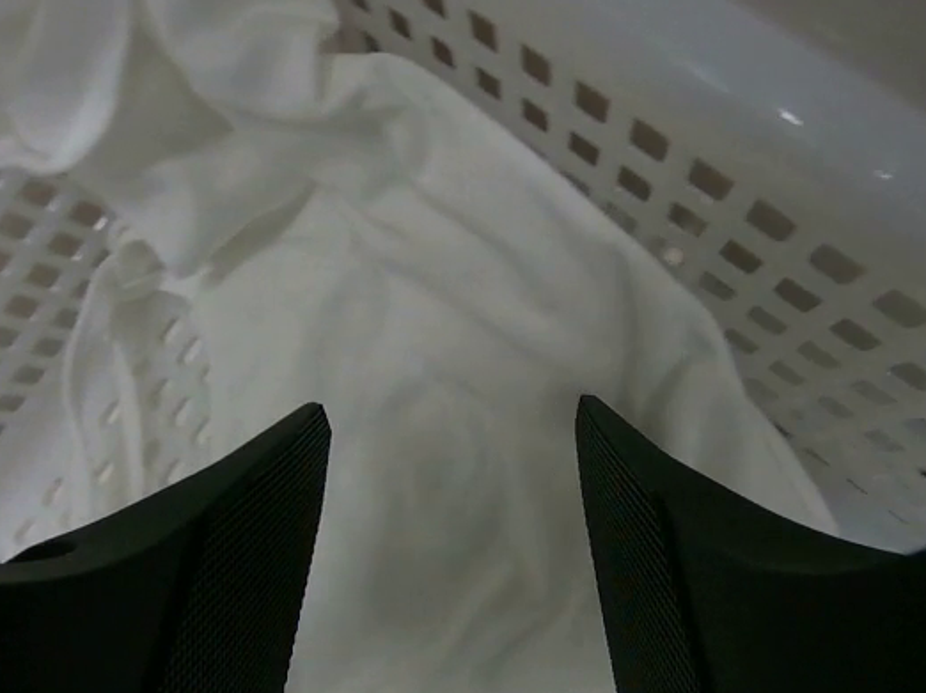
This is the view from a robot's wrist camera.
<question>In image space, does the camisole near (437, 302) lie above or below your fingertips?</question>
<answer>Above.</answer>
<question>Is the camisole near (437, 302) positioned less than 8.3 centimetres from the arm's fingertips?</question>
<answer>Yes.</answer>
